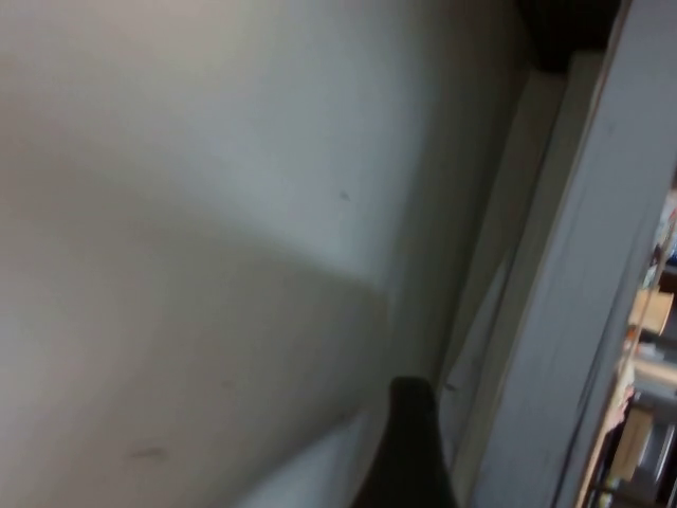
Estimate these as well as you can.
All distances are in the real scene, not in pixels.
The vector from the spot at pixel column 52, row 322 to the spot at pixel column 166, row 368 has a length of 0.019 metres.
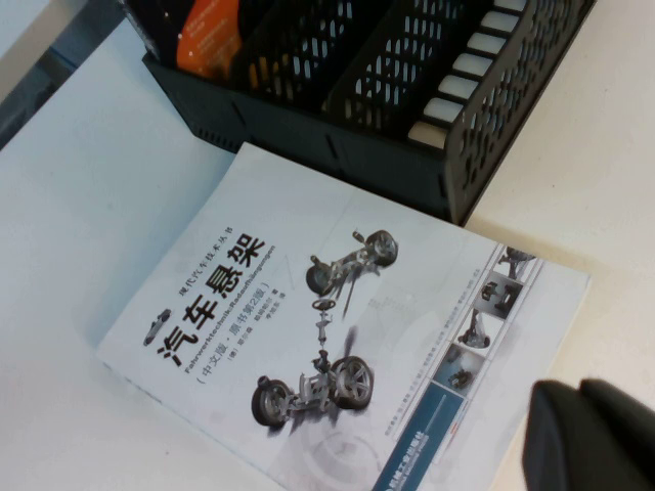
The vector from the spot at pixel column 331, row 472 to the spot at pixel column 552, row 151 has a length of 0.269 metres.
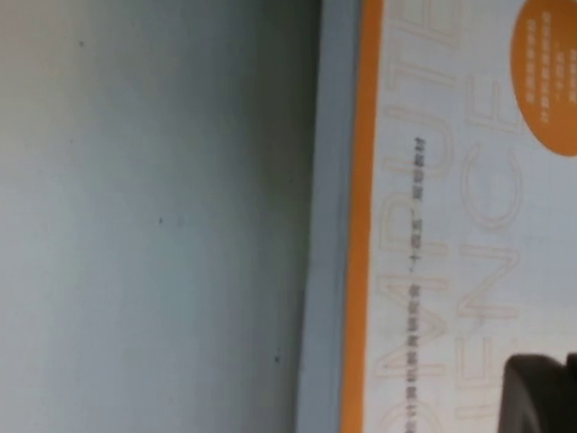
The vector from the spot at pixel column 47, row 38 to the spot at pixel column 100, row 192 has a length of 0.039 metres.
